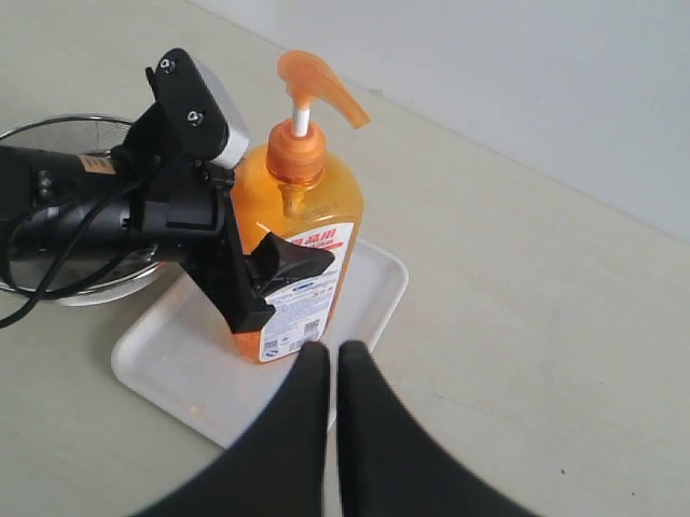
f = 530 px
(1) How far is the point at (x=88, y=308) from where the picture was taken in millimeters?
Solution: Roughly 493 mm from the viewpoint.
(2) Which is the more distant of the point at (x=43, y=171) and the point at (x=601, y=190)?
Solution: The point at (x=601, y=190) is deeper.
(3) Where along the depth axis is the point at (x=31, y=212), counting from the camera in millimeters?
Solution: Around 265 mm.
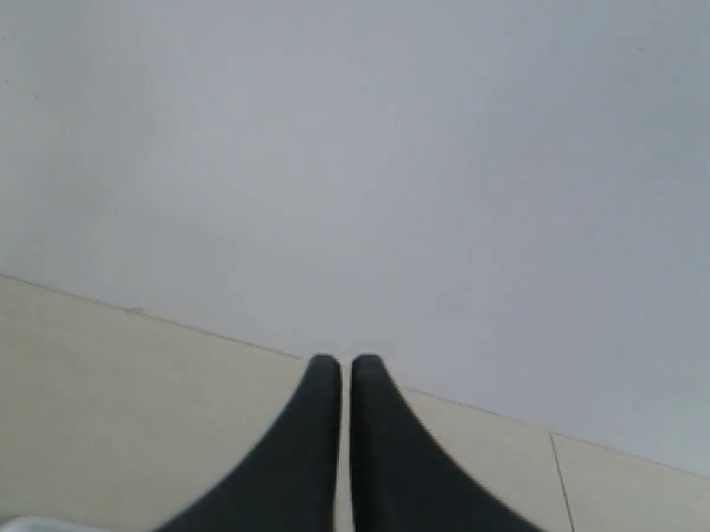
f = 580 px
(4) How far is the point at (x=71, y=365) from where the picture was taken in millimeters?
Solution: Roughly 687 mm from the viewpoint.
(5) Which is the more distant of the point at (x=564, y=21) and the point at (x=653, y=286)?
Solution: The point at (x=653, y=286) is deeper.
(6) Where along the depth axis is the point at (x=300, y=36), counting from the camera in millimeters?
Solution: Around 503 mm.
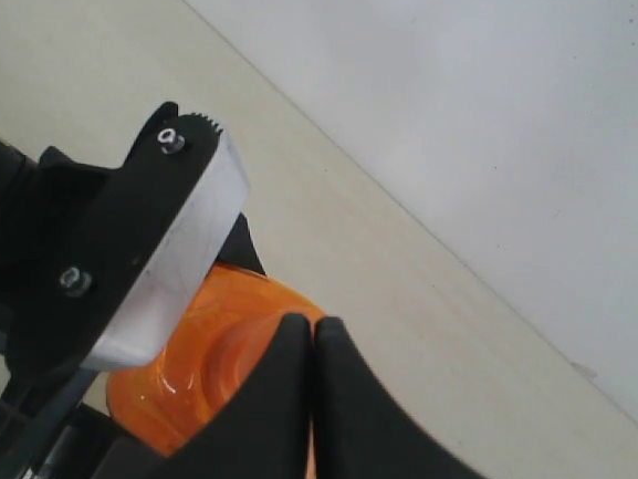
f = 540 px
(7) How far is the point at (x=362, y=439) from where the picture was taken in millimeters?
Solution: Roughly 74 mm from the viewpoint.
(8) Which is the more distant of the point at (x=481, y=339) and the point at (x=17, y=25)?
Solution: The point at (x=17, y=25) is deeper.
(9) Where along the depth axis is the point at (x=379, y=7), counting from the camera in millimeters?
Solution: Around 478 mm.
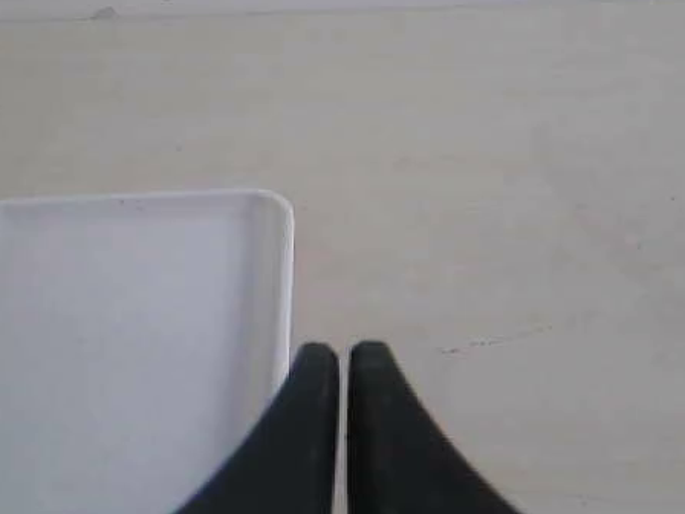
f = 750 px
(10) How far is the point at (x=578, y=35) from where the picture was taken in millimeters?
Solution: Roughly 596 mm from the viewpoint.
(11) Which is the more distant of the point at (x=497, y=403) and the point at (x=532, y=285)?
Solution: The point at (x=532, y=285) is deeper.
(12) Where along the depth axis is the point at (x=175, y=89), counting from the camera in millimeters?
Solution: Around 551 mm.
